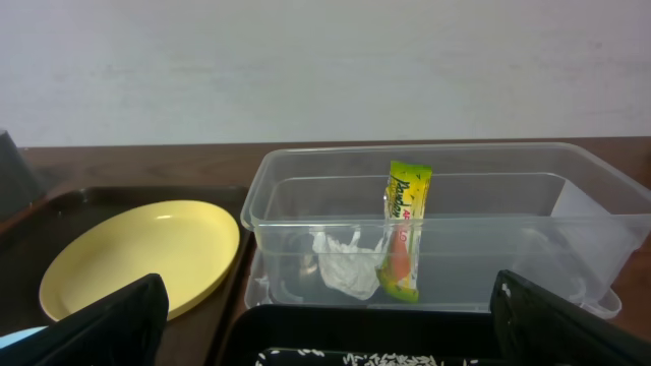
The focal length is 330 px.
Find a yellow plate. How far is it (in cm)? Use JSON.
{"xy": [173, 238], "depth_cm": 38.2}
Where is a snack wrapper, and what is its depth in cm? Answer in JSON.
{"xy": [405, 194], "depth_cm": 32.4}
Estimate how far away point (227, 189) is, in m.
0.461
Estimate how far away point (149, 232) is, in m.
0.392
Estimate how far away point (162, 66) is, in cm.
56.9
